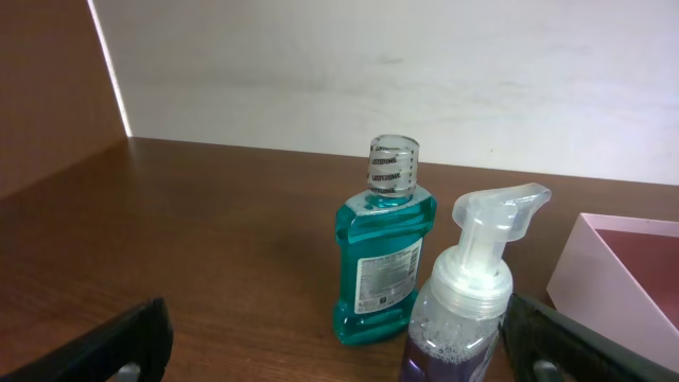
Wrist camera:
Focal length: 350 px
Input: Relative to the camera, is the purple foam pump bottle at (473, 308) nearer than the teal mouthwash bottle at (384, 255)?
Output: Yes
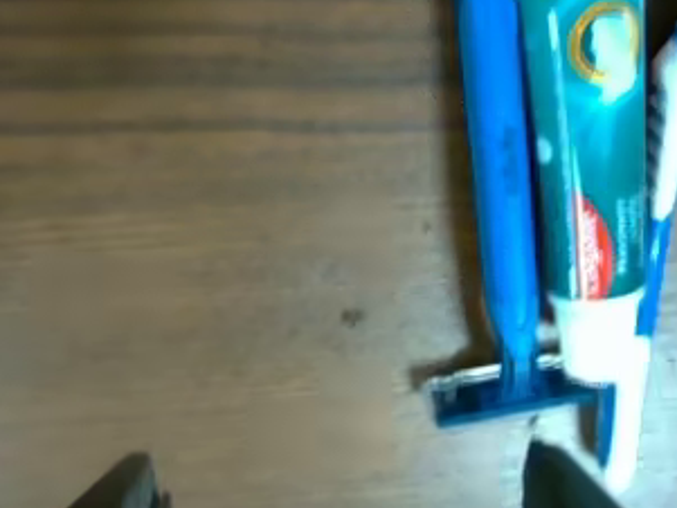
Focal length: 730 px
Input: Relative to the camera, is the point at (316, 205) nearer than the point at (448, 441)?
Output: Yes
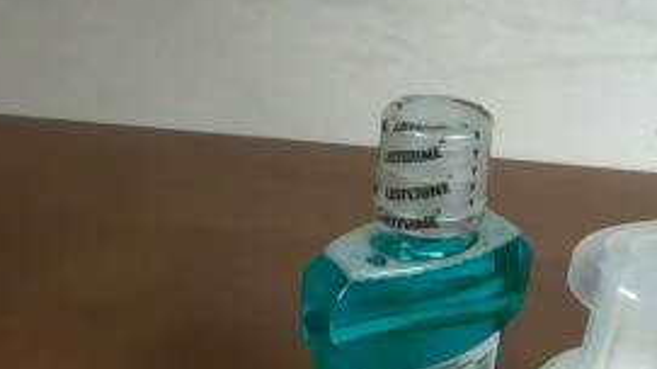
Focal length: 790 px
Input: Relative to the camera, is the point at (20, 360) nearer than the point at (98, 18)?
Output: Yes
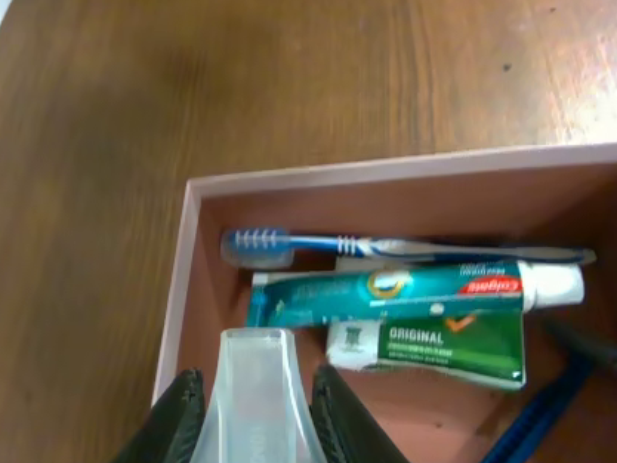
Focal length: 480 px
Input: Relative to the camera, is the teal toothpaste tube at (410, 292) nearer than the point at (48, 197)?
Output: Yes
